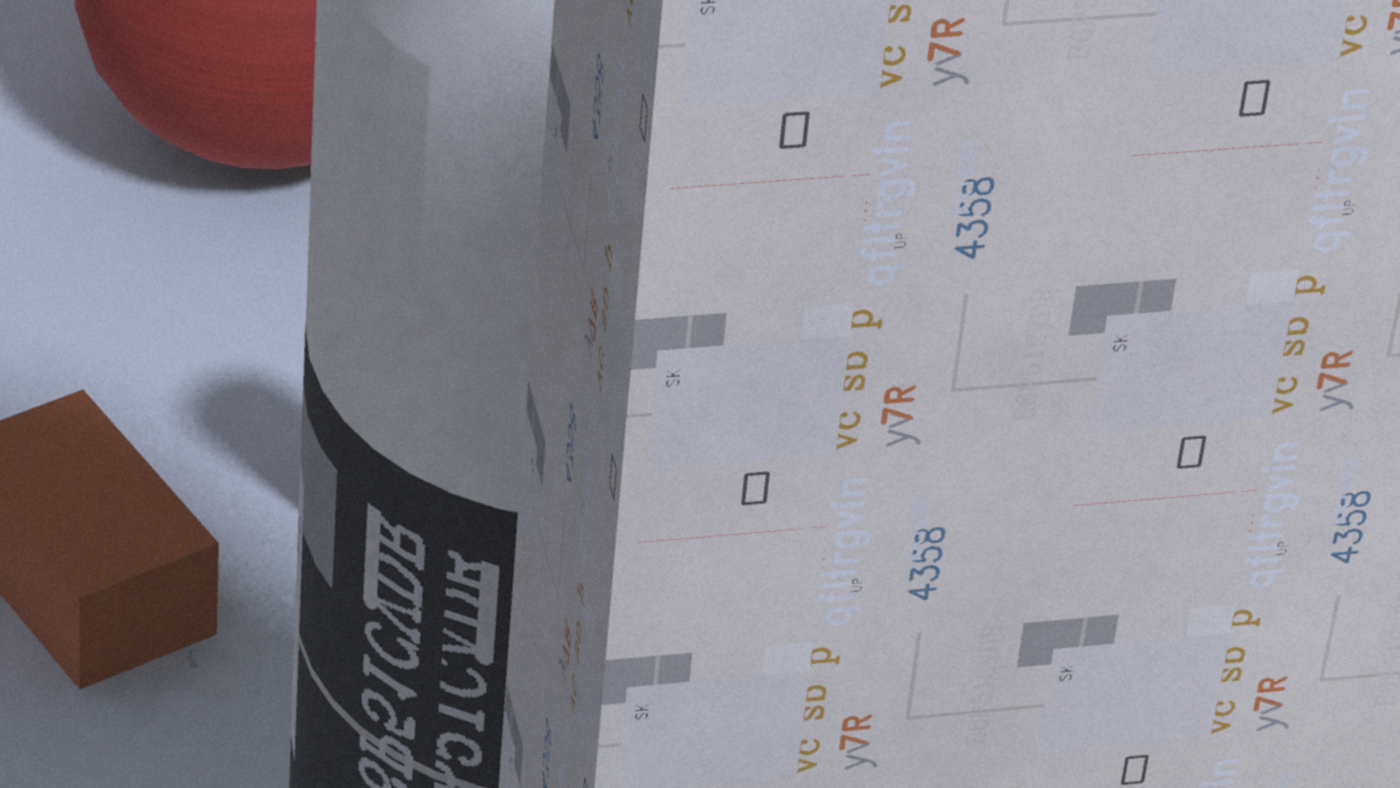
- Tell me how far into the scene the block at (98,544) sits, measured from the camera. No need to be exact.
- 992 millimeters
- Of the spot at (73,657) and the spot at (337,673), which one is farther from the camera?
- The spot at (73,657)
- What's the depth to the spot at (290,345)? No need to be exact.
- 1075 millimeters
